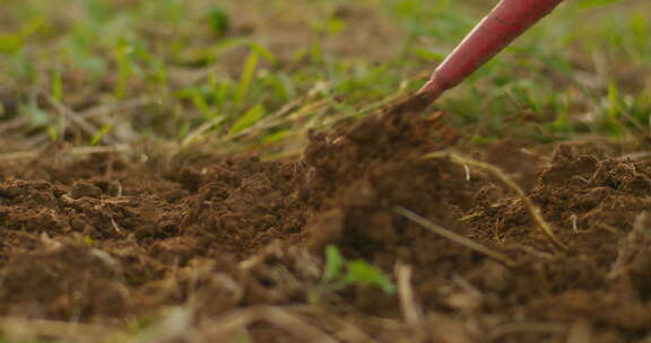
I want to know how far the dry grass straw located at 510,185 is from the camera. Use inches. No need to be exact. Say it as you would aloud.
Twenty-nine inches
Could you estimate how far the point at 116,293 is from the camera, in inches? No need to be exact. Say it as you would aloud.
Twenty-seven inches
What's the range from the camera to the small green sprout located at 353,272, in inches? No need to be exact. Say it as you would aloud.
Twenty-six inches
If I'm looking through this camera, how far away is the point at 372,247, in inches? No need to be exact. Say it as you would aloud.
Twenty-eight inches
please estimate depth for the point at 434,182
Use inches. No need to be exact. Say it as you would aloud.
Thirty inches
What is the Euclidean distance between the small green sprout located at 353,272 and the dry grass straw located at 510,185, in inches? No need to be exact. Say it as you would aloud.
Six inches
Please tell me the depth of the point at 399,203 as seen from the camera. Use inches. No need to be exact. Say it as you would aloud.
Twenty-nine inches
